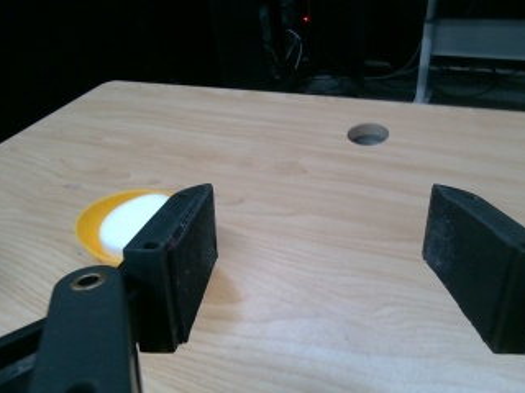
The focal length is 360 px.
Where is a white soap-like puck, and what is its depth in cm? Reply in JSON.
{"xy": [128, 216], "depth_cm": 27.9}
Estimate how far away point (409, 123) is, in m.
0.44
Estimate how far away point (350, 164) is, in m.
0.39
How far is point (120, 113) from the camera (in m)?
0.57
